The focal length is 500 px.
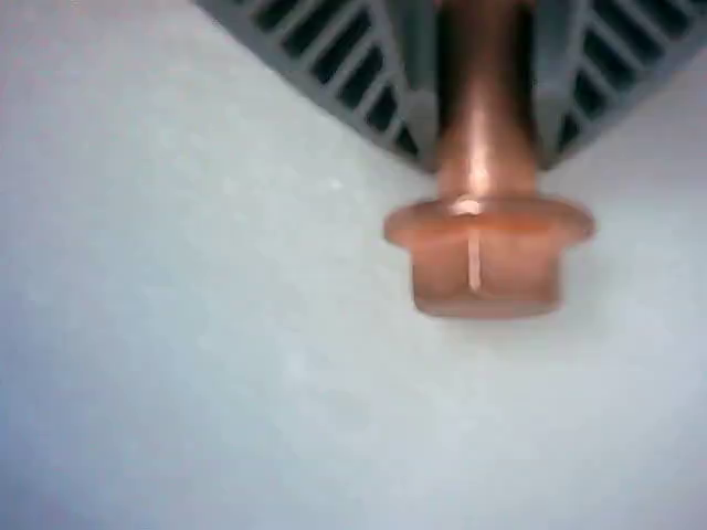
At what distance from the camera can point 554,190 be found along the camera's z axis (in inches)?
5.50

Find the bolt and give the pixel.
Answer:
(487, 260)

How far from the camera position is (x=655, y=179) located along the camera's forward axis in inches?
5.26

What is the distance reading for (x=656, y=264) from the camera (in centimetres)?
13.9

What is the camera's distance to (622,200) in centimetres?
13.7

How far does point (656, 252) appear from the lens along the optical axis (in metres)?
0.138

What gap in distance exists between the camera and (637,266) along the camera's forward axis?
0.460ft

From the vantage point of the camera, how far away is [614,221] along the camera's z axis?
5.45 inches

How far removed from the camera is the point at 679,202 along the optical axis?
134 millimetres
